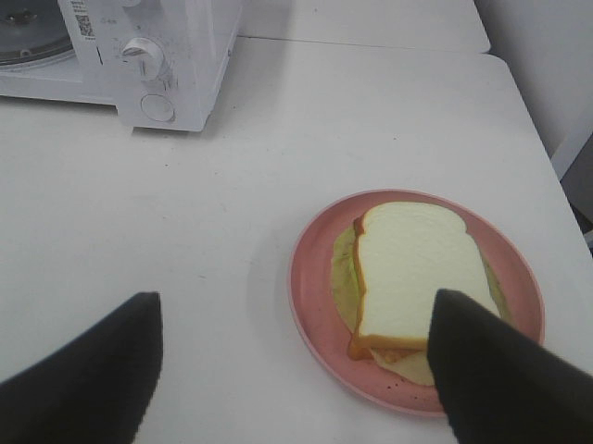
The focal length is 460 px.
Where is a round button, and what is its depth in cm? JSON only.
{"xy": [159, 110], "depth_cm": 50.4}
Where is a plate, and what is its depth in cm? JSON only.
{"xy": [324, 332], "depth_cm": 37.2}
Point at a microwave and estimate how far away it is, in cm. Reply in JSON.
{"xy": [149, 57], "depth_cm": 43.8}
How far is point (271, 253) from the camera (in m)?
0.430
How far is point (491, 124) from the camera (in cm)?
57.8
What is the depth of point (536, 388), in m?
0.075
